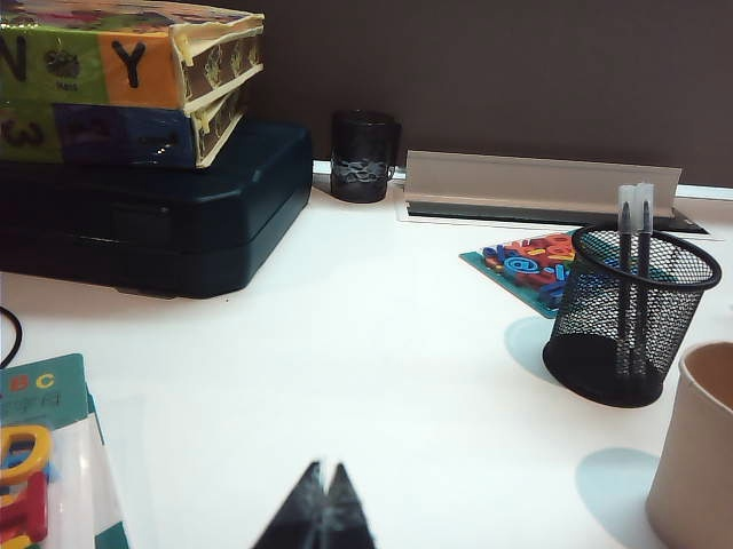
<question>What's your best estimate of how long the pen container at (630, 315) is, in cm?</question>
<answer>I'd guess 12.5 centimeters.</answer>
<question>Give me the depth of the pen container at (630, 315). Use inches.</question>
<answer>Maybe 13.0 inches.</answer>
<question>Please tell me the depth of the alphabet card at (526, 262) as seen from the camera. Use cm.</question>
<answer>About 51.0 centimeters.</answer>
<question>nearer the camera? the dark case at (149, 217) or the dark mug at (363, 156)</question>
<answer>The dark case is closer to the camera.</answer>
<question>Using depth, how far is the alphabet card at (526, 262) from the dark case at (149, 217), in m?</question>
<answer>About 0.340 meters, straight-line.</answer>
